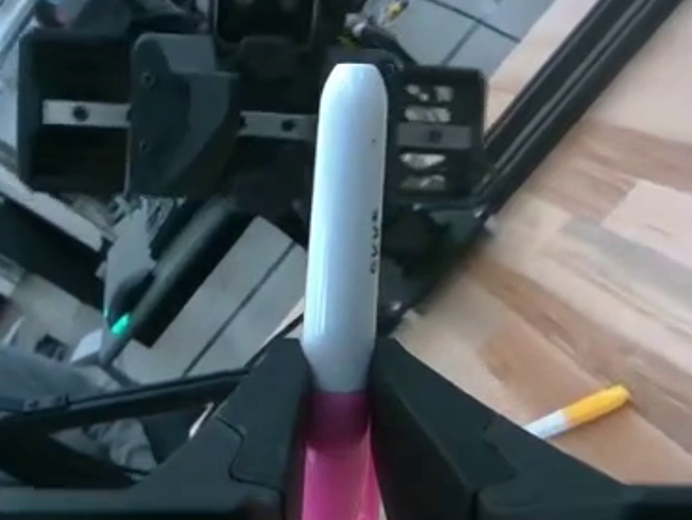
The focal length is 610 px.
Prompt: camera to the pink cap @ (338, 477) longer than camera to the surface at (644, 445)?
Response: No

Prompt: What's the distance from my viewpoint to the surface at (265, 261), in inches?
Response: Approx. 125.8 in

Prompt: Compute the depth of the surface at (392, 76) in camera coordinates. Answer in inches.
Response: Approx. 9.6 in

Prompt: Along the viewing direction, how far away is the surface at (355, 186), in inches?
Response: Approx. 3.7 in

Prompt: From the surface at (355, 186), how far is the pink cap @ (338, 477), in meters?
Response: Approx. 0.048 m

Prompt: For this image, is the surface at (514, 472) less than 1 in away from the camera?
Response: No

